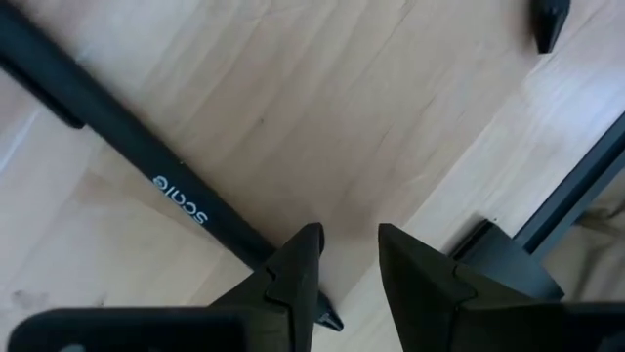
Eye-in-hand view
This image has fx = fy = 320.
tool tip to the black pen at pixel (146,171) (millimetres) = 65
